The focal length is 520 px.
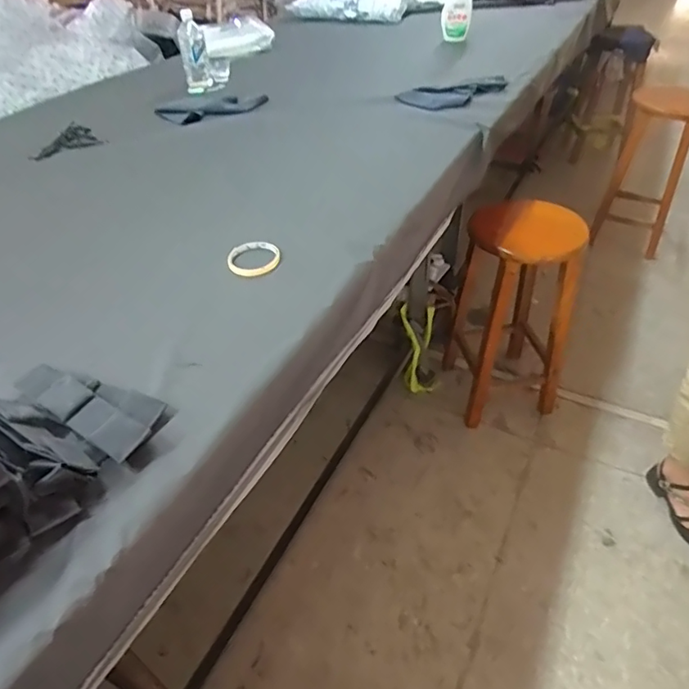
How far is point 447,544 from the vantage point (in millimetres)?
1391

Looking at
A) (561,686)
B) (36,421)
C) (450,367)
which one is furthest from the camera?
(450,367)

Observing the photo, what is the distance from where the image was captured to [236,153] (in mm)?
1453

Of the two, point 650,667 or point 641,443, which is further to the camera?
point 641,443

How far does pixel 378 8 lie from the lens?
7.739ft

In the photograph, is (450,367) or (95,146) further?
(450,367)

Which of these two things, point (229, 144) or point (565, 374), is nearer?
point (229, 144)

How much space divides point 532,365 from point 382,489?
73.5 cm

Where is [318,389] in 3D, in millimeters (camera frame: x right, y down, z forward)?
(-40, 71, 817)

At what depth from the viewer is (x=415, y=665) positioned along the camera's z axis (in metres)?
1.166

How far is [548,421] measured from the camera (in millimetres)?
1693

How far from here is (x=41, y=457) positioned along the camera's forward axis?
0.536 metres

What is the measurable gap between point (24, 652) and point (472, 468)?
1.295 meters

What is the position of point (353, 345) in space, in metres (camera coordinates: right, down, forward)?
(0.015, 0.002, 0.890)

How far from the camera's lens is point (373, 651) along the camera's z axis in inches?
47.23

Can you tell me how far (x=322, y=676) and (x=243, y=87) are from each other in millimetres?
1550

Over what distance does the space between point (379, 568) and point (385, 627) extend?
0.438ft

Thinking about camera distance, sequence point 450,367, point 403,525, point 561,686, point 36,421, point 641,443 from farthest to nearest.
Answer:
point 450,367, point 641,443, point 403,525, point 561,686, point 36,421

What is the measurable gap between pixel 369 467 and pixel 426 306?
532 millimetres

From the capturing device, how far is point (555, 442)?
5.312ft

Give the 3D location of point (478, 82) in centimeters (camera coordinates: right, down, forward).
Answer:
(39.5, -77.5, 154.6)

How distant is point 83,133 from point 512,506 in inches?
60.22

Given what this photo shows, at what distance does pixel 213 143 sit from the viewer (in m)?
1.462
